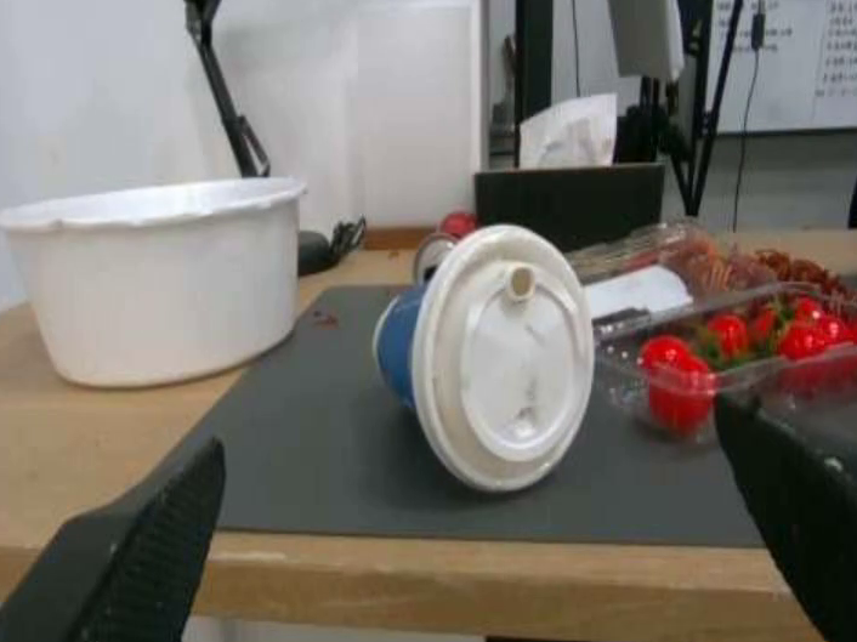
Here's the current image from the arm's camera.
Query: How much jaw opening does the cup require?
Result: That'd be about 9cm.
